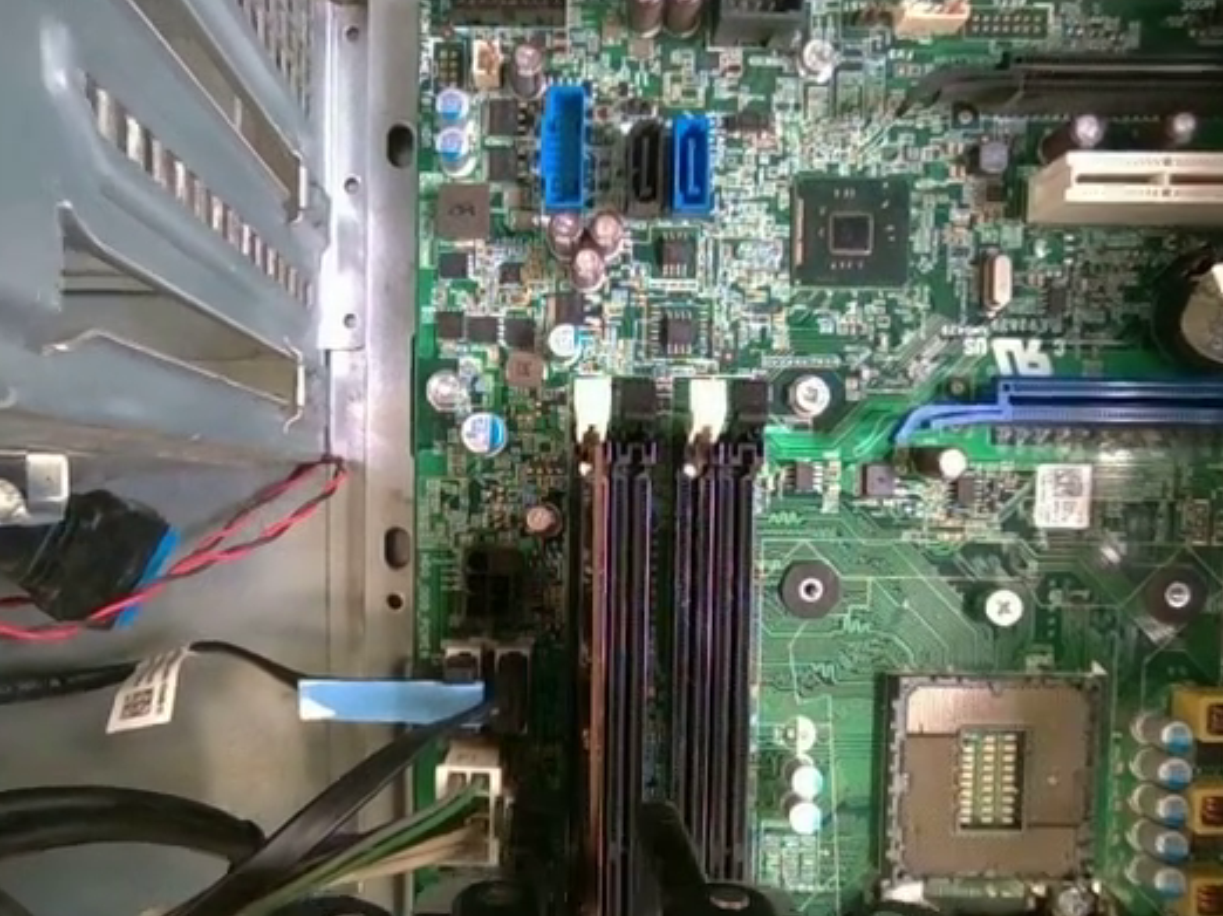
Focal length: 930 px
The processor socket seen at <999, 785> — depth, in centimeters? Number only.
19
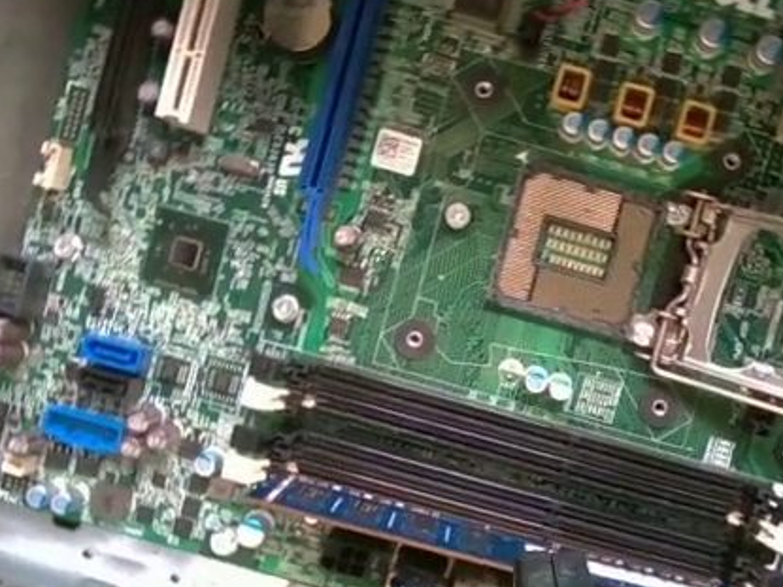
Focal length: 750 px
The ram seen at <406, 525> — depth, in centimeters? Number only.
19
